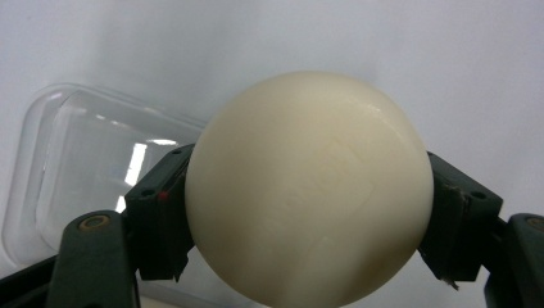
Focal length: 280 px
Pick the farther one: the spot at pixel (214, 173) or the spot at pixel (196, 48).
The spot at pixel (196, 48).
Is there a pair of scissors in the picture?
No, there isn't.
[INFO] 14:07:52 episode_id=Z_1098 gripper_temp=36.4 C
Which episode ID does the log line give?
The log line gives the episode ID as Z_1098.
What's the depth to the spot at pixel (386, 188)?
6.7 cm.
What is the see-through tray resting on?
A pale, whitish surface
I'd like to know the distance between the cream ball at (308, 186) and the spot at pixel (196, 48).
10.4 cm.
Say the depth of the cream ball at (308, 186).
6.7 cm.
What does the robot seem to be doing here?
It seems to be holding a rounded cream-coloured object between its gripper fingers, perhaps to pick it up or put it down.
